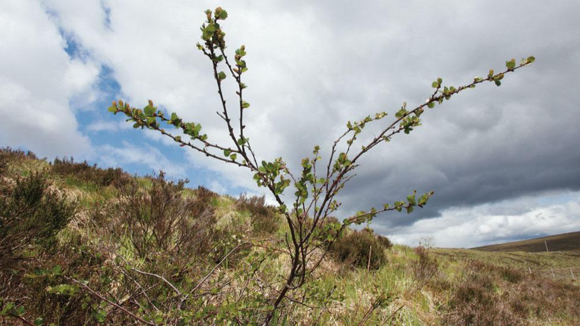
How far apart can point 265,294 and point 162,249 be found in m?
1.40

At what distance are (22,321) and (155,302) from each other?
93 centimetres

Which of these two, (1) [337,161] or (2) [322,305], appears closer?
(1) [337,161]

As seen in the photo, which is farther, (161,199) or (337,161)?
(161,199)

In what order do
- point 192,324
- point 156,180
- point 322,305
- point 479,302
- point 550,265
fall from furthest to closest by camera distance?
point 550,265
point 156,180
point 479,302
point 322,305
point 192,324

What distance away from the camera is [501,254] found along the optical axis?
3772 centimetres

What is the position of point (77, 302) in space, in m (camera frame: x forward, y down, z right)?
(2.05, 1.03, -1.57)

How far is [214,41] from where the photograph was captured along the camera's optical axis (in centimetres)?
137

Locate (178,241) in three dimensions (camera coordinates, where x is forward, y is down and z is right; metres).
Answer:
(3.45, 0.98, -1.38)

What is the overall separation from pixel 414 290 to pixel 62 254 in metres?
4.70

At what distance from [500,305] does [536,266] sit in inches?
1494

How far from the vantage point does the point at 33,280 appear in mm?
1959

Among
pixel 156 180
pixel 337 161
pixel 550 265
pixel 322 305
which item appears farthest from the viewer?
pixel 550 265

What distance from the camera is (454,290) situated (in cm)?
505

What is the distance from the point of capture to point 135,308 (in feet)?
7.93

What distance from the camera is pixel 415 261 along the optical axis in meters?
6.59

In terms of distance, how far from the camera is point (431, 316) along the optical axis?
3883 mm

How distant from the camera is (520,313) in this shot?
5.47 metres

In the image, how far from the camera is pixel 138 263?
3391 millimetres

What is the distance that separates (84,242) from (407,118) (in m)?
3.90

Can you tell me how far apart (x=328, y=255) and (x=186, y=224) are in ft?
9.77

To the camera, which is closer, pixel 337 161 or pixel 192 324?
pixel 337 161

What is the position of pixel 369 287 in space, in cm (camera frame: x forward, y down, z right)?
(419, 188, 120)
